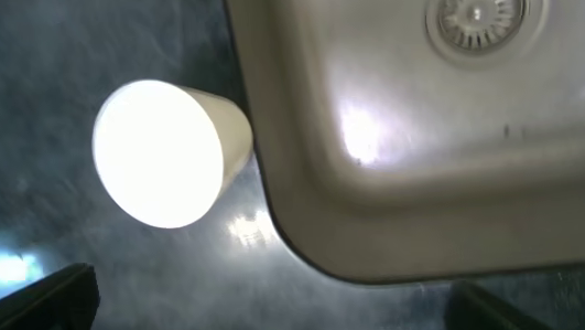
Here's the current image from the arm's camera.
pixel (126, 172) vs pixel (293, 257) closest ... pixel (126, 172)
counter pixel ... (19, 39)
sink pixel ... (437, 151)
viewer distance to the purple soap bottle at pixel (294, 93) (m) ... not in the image
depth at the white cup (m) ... 0.183
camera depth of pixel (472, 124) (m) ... 0.402
